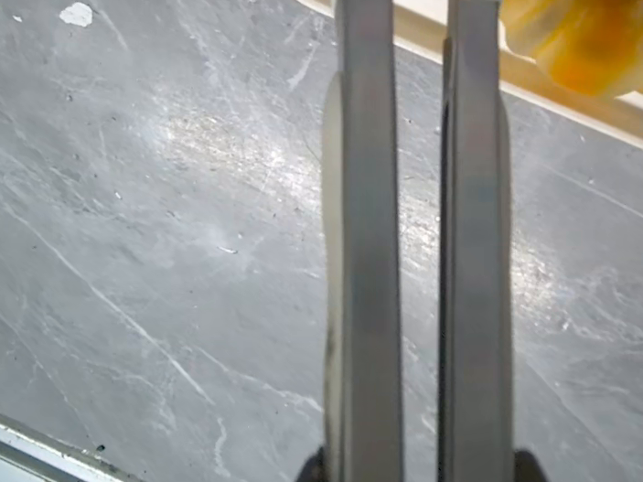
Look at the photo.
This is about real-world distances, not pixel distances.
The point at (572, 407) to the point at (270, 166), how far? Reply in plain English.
The distance from the point at (572, 407) to the point at (270, 166) is 14.7 centimeters.
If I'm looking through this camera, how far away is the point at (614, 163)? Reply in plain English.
Measured from the camera, the point at (614, 163) is 20.1 centimeters away.
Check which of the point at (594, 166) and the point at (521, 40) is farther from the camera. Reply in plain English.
Of the two, the point at (594, 166) and the point at (521, 40), the farther is the point at (594, 166).
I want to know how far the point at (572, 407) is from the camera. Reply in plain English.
The depth of the point at (572, 407) is 24.4 centimeters.
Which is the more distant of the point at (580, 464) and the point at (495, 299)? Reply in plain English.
Out of the point at (580, 464) and the point at (495, 299), the one further from the camera is the point at (580, 464).
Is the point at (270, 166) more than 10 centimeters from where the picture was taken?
yep
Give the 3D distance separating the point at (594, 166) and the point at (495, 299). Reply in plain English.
As the crow flies, the point at (594, 166) to the point at (495, 299) is 14.8 centimeters.
